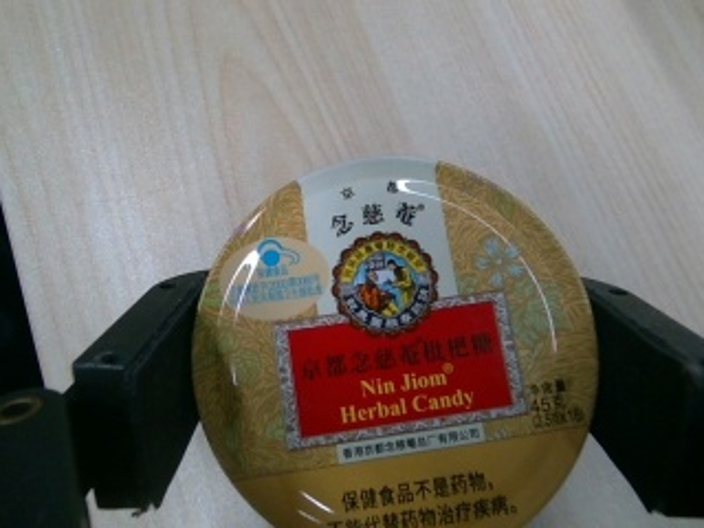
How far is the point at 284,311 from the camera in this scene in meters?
0.078

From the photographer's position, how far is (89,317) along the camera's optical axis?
0.115 meters

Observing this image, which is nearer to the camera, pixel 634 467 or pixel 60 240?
pixel 634 467

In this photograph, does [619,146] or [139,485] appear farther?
[619,146]

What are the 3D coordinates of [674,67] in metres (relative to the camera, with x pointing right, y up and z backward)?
(0.087, 0.053, -0.131)

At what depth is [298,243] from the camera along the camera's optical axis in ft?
0.260

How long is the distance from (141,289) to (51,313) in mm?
23

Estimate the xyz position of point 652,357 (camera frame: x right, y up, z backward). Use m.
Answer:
(0.044, -0.014, -0.071)

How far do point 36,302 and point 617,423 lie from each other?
0.419 ft

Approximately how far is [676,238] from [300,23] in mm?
114

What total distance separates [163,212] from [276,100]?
4.2cm

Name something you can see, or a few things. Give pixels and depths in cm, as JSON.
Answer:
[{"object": "round gold candy tin", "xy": [399, 353], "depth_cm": 7.8}]

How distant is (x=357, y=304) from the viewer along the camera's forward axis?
3.08 inches

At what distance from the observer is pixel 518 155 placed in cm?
12.6

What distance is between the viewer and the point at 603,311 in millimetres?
83

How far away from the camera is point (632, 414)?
7.6 cm

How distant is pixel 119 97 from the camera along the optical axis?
12.7 centimetres
